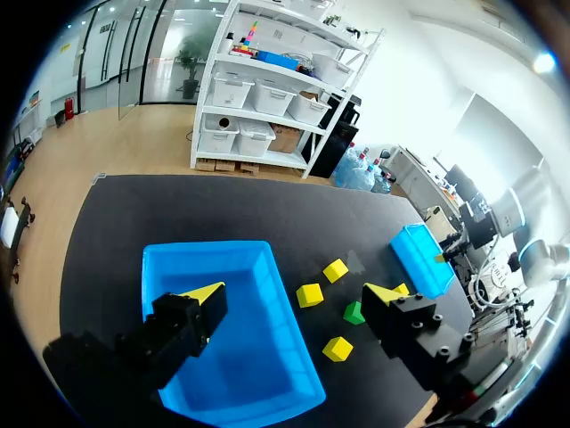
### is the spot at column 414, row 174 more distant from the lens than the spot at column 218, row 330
yes

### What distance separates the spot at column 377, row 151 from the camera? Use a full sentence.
The spot at column 377, row 151 has a depth from the camera of 2.55 metres.

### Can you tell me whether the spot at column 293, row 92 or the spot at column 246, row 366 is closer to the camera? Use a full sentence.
Weighing the spot at column 293, row 92 against the spot at column 246, row 366 for camera distance, the nearer is the spot at column 246, row 366.

